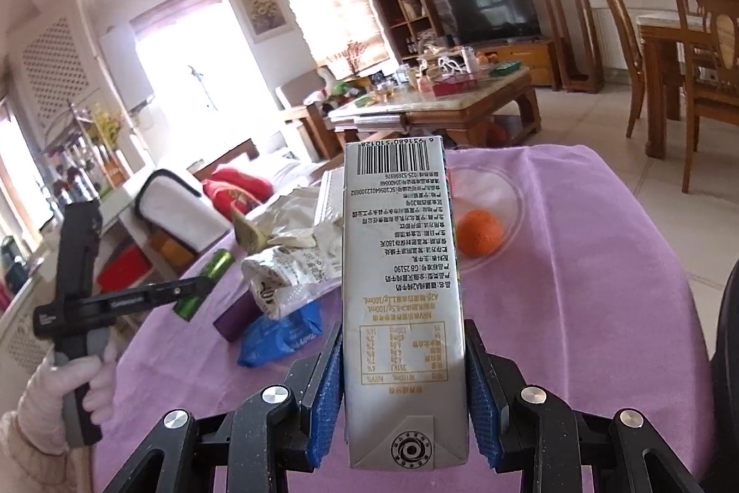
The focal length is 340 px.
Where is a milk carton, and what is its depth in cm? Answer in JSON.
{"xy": [400, 301], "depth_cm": 9.6}
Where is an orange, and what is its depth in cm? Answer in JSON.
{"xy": [480, 233], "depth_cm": 25.2}
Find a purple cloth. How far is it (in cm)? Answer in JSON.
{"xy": [572, 301], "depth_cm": 19.8}
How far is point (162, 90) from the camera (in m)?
2.434
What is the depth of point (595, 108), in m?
2.119
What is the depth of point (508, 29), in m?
2.754
